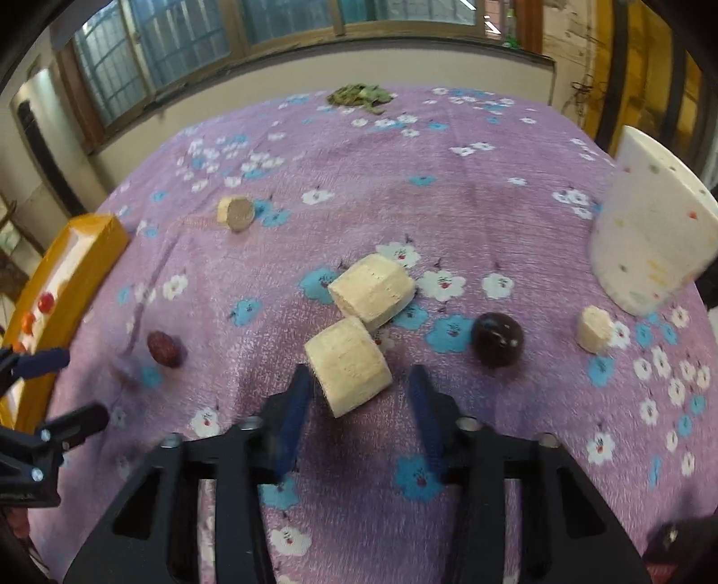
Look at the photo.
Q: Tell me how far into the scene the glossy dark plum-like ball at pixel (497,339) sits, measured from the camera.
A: It's about 11.2 centimeters away.
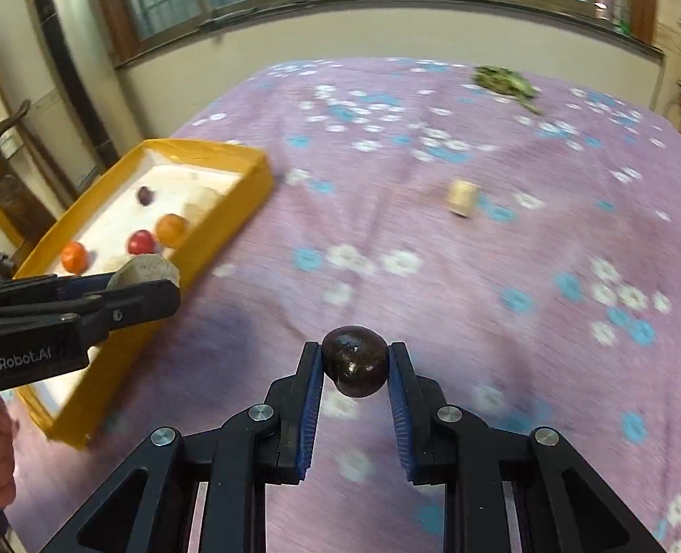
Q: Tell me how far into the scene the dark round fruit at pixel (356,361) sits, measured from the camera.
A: It's about 11.1 centimeters away.
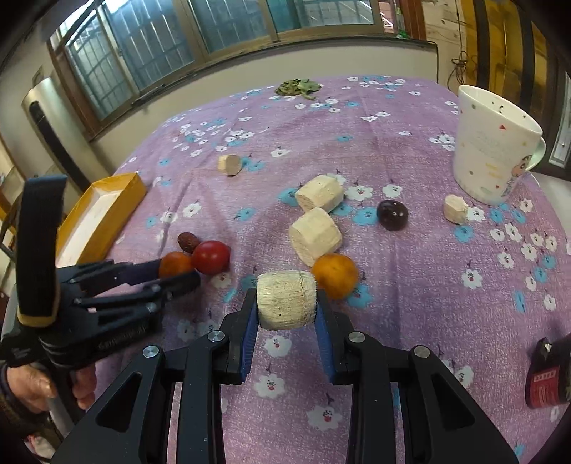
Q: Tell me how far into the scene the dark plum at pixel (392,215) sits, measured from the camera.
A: It's about 16.0 centimeters away.
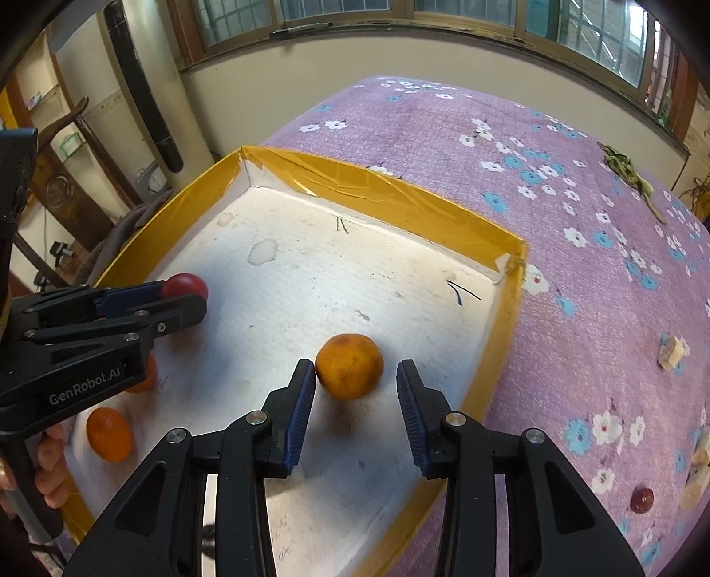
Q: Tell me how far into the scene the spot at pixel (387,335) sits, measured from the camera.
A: It's about 14.9 centimeters away.
